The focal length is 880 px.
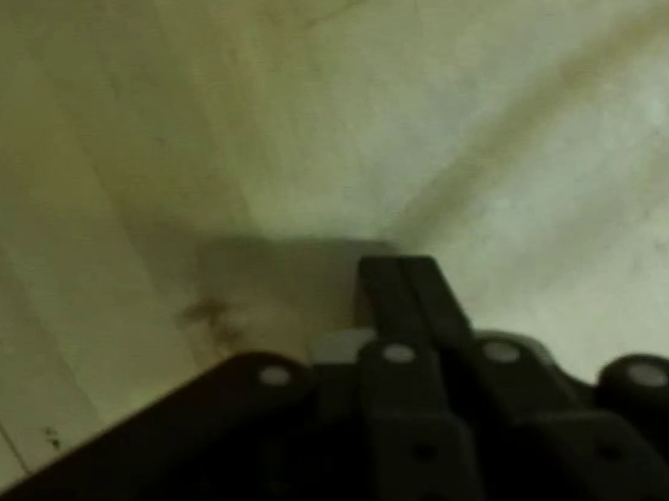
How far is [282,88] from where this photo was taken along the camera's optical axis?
16.4cm

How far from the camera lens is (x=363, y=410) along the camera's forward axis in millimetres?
110

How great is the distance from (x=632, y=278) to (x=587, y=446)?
9.1 centimetres

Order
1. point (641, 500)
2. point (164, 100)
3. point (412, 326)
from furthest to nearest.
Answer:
point (164, 100)
point (412, 326)
point (641, 500)

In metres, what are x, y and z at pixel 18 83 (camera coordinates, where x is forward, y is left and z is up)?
(0.156, 0.058, 0.031)

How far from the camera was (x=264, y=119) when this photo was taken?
0.17 meters

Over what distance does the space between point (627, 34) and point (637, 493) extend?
0.10m

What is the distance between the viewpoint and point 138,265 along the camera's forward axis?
0.557 ft

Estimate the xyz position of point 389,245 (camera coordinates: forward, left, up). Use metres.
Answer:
(0.176, -0.010, 0.001)

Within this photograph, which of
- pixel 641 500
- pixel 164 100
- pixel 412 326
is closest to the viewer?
pixel 641 500

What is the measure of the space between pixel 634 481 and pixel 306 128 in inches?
3.62

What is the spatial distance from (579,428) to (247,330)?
8.4 cm

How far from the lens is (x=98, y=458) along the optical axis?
10.0 cm

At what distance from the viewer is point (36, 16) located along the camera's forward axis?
0.15m

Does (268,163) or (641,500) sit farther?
(268,163)

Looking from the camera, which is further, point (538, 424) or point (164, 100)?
point (164, 100)

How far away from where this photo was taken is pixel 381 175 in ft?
0.56

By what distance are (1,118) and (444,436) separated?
103 mm

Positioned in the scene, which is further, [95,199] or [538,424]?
[95,199]

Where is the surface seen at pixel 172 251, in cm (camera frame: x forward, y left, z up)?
(17.0, 3.2, 0.0)

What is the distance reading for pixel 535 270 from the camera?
0.18 meters

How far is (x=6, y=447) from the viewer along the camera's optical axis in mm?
176

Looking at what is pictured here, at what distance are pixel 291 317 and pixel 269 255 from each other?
14mm
